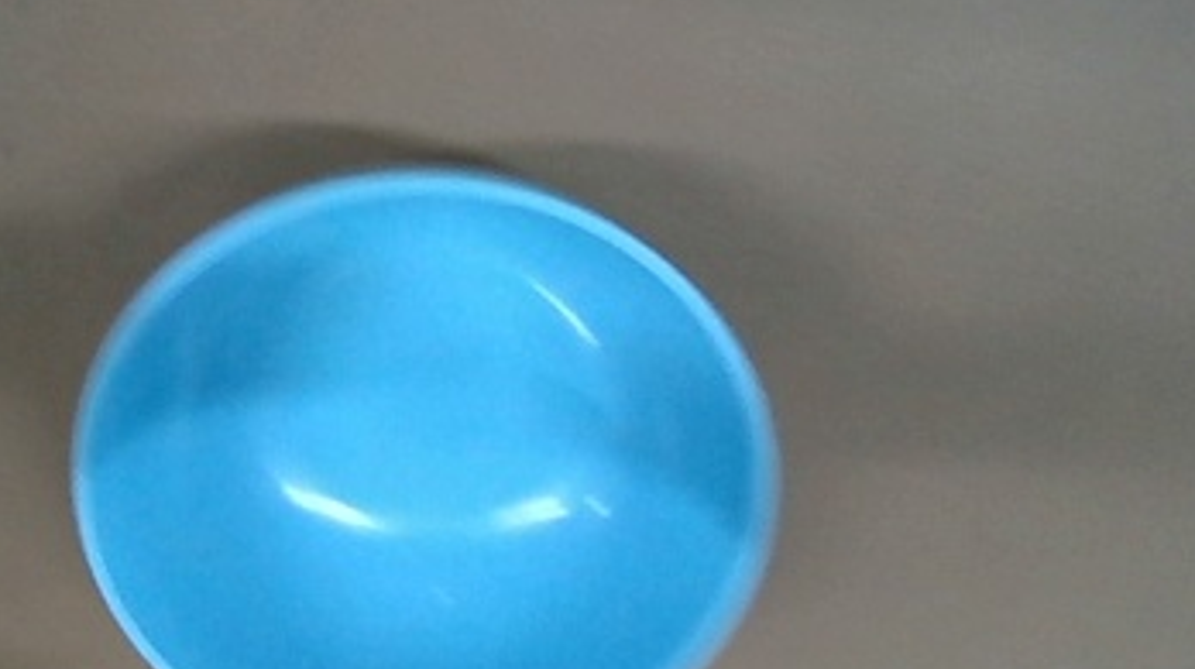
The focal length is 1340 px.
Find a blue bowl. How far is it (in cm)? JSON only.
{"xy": [430, 454], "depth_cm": 30.8}
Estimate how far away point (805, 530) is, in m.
0.326
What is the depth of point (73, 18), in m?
0.280
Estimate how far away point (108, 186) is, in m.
0.294
